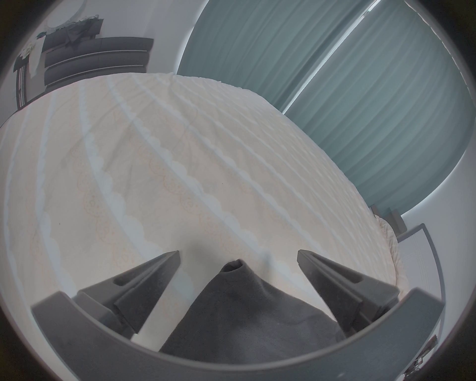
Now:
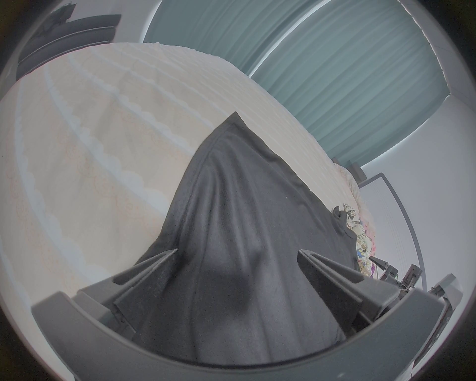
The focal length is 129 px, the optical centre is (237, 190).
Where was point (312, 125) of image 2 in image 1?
[352, 168]
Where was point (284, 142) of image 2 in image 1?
[329, 239]
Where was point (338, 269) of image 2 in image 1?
on the gripper
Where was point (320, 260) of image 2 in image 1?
on the gripper
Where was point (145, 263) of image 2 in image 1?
on the gripper
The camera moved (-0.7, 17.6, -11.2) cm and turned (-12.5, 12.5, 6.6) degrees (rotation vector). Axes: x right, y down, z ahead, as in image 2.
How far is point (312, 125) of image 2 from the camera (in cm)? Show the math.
In image 1: (352, 168)
Lens distortion: too large to triangulate
Estimated depth ~ 123.0 cm
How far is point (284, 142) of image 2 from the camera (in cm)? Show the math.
In image 1: (329, 239)
Lens distortion: too large to triangulate
Estimated depth ~ 37.6 cm
